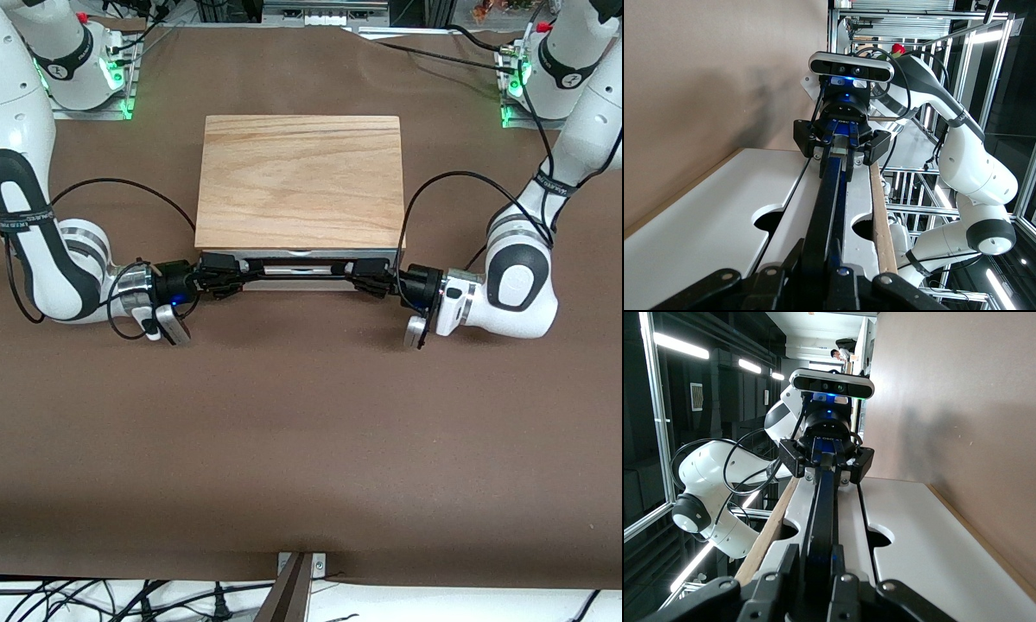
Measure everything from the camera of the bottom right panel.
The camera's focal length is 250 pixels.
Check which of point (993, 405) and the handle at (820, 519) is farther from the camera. point (993, 405)
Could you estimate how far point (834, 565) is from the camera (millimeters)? approx. 133 millimeters
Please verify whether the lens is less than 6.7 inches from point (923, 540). no
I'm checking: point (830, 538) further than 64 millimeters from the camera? yes
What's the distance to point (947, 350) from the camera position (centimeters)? approx. 36.6 centimeters
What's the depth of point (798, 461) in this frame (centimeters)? approx. 28.0 centimeters
